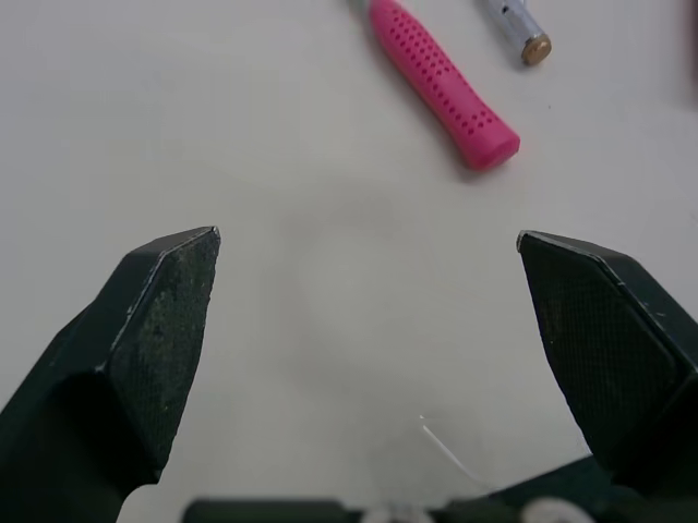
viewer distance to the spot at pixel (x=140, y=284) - 64 millimeters
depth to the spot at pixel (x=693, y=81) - 200 millimeters
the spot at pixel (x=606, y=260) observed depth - 71 millimeters
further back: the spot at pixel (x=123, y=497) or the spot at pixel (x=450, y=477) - The spot at pixel (x=450, y=477)
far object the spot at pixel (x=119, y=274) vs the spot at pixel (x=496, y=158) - The spot at pixel (x=496, y=158)
